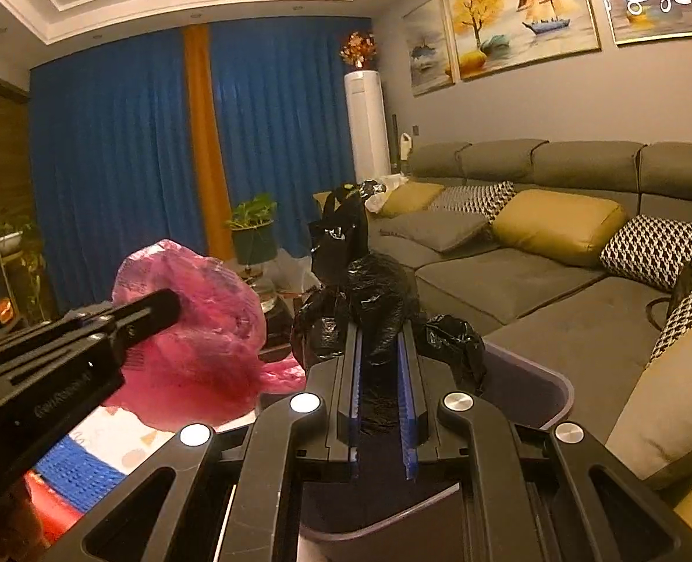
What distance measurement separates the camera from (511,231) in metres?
1.554

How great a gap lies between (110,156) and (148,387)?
11.056 ft

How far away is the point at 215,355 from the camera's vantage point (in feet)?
0.505

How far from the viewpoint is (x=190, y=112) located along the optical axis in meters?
2.750

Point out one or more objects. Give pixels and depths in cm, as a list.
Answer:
- black plastic bag (375,280): 12.4 cm
- grey sectional sofa (556,285): 113.9 cm
- grey bin (550,384): 24.0 cm

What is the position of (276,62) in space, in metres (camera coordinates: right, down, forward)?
(-0.697, -2.022, 2.889)

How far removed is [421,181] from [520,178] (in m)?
1.052

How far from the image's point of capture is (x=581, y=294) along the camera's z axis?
1.013 m

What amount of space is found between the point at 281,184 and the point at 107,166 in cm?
168.6

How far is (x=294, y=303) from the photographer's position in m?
1.281

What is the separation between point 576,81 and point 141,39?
138.10 inches

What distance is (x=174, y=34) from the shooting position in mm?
2477

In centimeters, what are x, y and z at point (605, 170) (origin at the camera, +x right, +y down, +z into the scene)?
(115.9, -47.6, 124.8)

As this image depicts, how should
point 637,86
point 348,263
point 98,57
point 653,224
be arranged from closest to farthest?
1. point 348,263
2. point 653,224
3. point 637,86
4. point 98,57

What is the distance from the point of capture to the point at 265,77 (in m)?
2.898

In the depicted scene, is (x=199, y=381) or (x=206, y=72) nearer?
(x=199, y=381)

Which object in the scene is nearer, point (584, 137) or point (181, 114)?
point (584, 137)

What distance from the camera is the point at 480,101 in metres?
2.129
